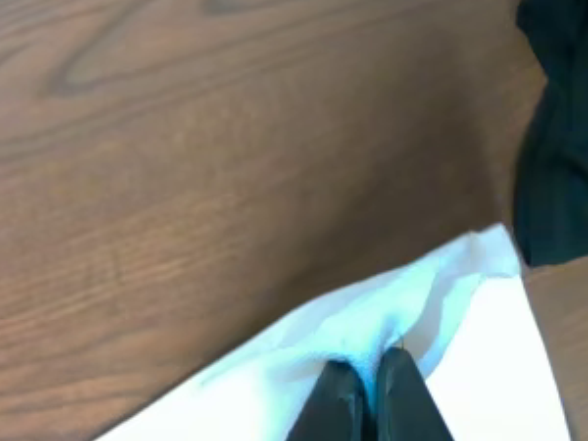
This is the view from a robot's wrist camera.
How far away from the viewer does the spot at pixel <498, 185> sit?
Options: 31.0 inches | 15.2 inches
-> 15.2 inches
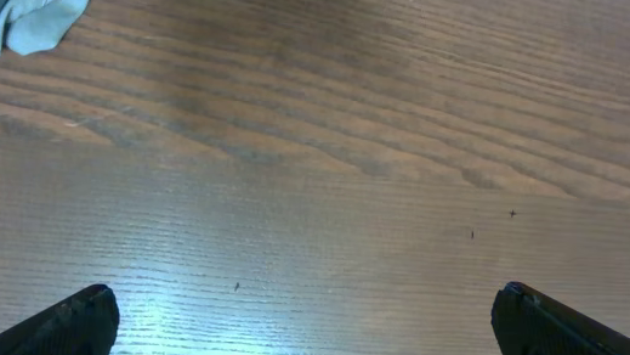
How far away from the viewer does the spot at pixel <259, 191> sit?
Options: 6.2 inches | 10.3 inches
-> 10.3 inches
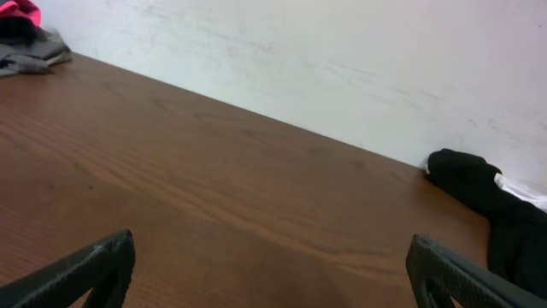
How far away from the viewer does the spot at pixel <45, 207> sit?
Options: 21.2 inches | 40.1 inches | 11.2 inches | 5.9 inches
-> 11.2 inches
